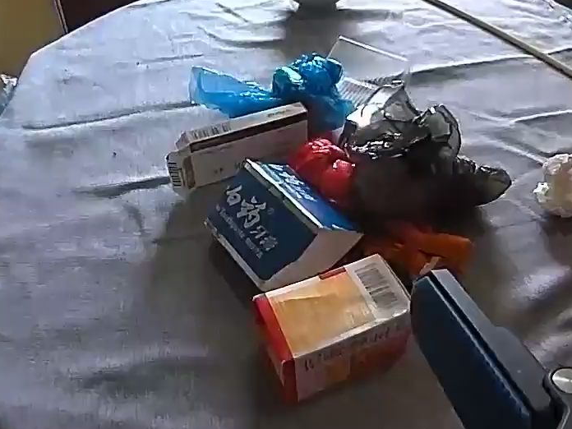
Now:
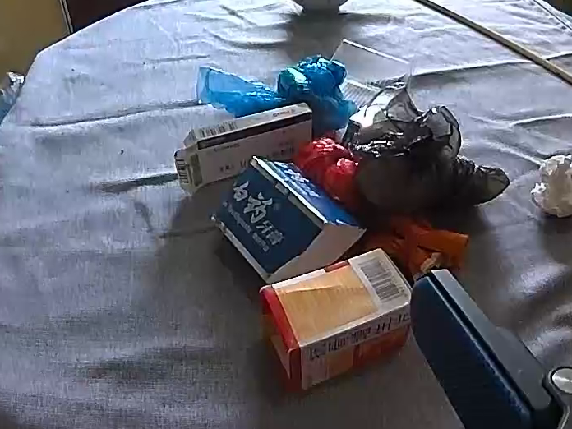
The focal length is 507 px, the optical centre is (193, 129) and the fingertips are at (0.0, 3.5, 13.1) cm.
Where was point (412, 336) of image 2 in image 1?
[412, 339]
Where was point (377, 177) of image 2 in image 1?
[374, 180]
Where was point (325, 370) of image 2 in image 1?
[320, 380]
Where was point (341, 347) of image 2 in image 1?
[337, 356]
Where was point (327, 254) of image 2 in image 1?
[322, 260]
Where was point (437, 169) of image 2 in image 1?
[436, 171]
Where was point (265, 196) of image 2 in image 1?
[259, 200]
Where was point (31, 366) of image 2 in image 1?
[20, 376]
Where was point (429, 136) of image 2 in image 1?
[427, 136]
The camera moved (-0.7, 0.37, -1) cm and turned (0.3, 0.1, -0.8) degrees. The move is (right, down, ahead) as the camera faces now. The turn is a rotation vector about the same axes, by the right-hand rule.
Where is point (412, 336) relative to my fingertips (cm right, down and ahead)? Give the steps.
Match in image 1: (412, 339)
Lens distortion: too large to triangulate
Estimated depth ~ 28.1 cm
Right of the camera ~ 13.9 cm
Down from the camera ~ 13.1 cm
Offset = (right, down, depth) - fingertips = (13.9, 13.1, 28.1) - (0.0, 3.5, 13.1) = (13.9, 9.6, 15.0) cm
Would the fingertips close on that exact spot? no
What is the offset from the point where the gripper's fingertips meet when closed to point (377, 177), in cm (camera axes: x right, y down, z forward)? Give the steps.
Match in image 1: (374, 180)
Lens distortion: small
With the camera's turn undone = (374, 180) rotated by (-0.3, -0.1, 0.8) degrees = (372, 185)
Parallax in y = 185 - 177 = 8 px, too small to triangulate
Estimated depth ~ 32.7 cm
Right of the camera ~ 12.5 cm
Down from the camera ~ 3.3 cm
Offset = (right, down, depth) - fingertips = (12.5, 3.3, 32.7) - (0.0, 3.5, 13.1) = (12.5, -0.2, 19.6) cm
Would the fingertips close on that exact spot? no
